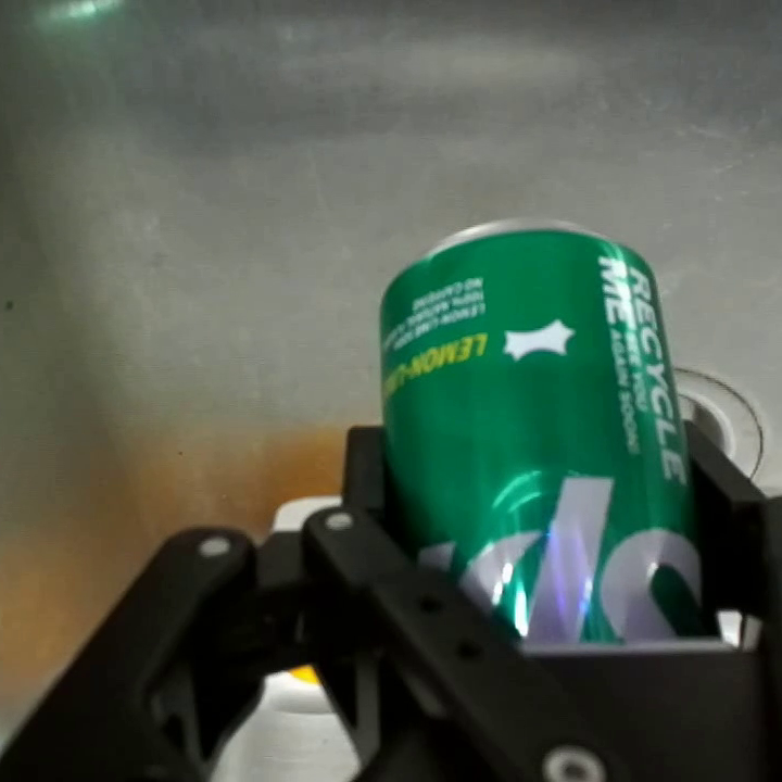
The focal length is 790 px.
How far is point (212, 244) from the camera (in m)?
0.225
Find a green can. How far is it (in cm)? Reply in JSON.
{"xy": [520, 413], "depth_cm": 13.1}
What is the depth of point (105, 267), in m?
0.217
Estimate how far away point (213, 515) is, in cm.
30.6
